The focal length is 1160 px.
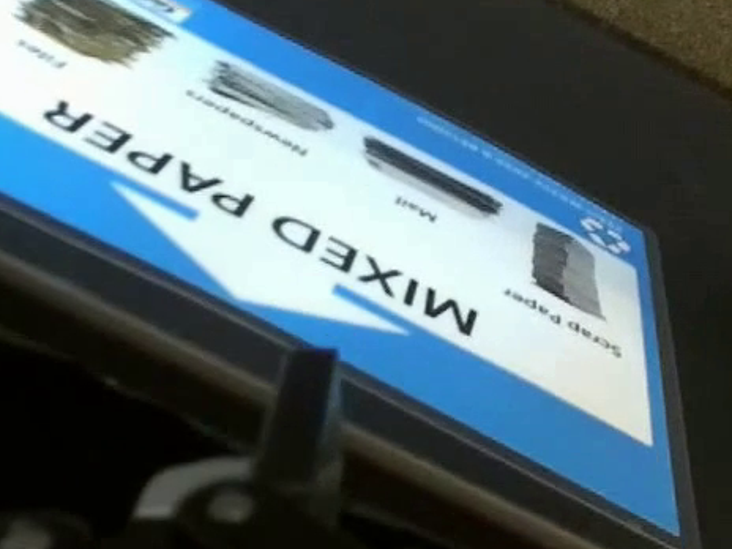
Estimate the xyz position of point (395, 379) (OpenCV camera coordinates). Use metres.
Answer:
(0.008, 0.029, 0.320)

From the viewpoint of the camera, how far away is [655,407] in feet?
1.226

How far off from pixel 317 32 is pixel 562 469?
26.7cm

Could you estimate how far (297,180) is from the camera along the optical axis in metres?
0.390

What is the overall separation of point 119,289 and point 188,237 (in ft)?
0.119

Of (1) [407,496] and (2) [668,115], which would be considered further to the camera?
(2) [668,115]

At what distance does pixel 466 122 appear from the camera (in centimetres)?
51.7

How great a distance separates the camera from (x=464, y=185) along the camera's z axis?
1.488 ft

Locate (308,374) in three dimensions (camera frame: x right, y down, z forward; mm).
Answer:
(-7, 13, 148)

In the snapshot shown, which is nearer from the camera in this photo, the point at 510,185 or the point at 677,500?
the point at 677,500

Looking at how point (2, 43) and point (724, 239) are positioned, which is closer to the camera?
point (2, 43)

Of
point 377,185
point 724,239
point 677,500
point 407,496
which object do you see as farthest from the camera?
point 724,239

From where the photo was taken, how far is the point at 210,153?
0.376 m

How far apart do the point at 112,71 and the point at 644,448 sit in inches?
8.40

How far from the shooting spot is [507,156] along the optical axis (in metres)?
0.506

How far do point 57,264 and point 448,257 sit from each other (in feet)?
0.472

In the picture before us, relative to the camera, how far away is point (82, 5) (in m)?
0.426

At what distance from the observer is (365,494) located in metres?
0.303

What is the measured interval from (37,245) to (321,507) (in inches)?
7.47

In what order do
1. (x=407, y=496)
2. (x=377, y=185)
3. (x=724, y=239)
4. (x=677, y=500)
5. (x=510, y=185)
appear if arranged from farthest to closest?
1. (x=724, y=239)
2. (x=510, y=185)
3. (x=377, y=185)
4. (x=677, y=500)
5. (x=407, y=496)

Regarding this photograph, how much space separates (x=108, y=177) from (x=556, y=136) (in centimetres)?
28.2

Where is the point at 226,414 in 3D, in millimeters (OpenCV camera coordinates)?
(-35, 35, 300)

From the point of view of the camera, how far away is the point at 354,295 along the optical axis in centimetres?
34.6
